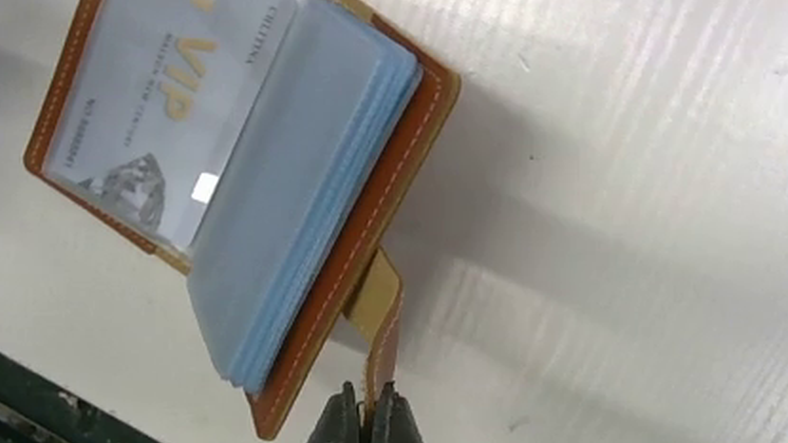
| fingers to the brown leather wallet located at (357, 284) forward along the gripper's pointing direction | 4.5 centimetres |
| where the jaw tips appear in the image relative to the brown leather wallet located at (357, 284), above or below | below |
